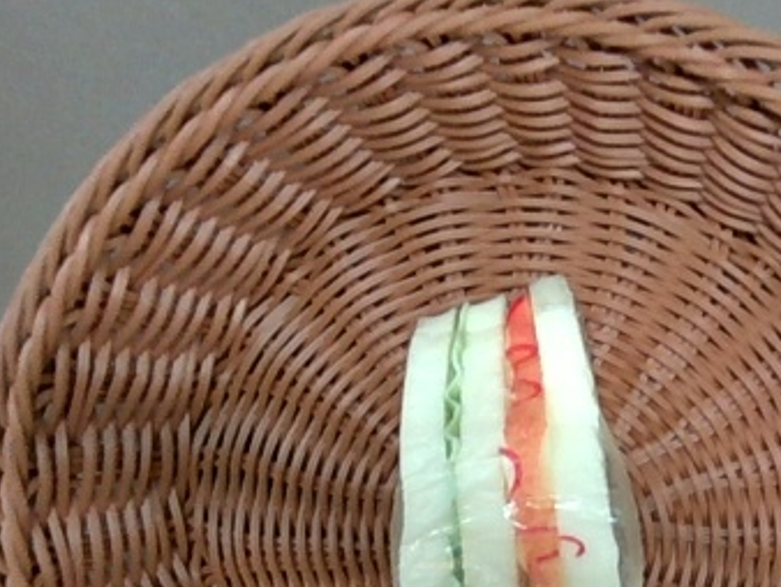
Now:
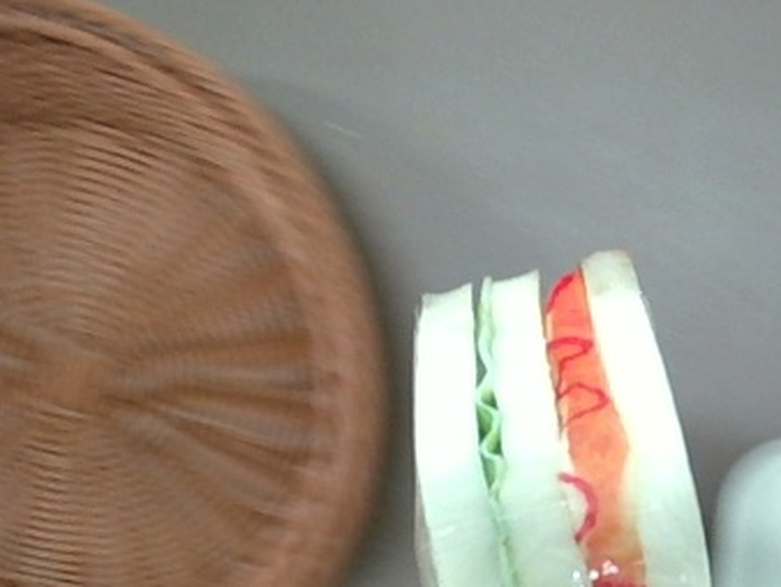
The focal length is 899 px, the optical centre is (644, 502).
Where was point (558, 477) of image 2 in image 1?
moved
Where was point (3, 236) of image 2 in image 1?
hidden
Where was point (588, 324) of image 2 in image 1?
moved
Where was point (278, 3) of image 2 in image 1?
out of view
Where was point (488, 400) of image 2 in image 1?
moved
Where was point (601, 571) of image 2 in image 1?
moved
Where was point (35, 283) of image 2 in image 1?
hidden
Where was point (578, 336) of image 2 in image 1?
moved
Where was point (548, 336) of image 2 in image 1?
moved
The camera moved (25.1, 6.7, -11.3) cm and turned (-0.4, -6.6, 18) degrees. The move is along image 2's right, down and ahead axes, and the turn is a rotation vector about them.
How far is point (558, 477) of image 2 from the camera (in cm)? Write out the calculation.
In image 1: it moved, so can't triangulate
Depth by eye ≈ 16.9 cm
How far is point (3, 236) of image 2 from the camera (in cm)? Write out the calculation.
In image 1: hidden, so can't triangulate
Depth by eye ≈ 38.6 cm
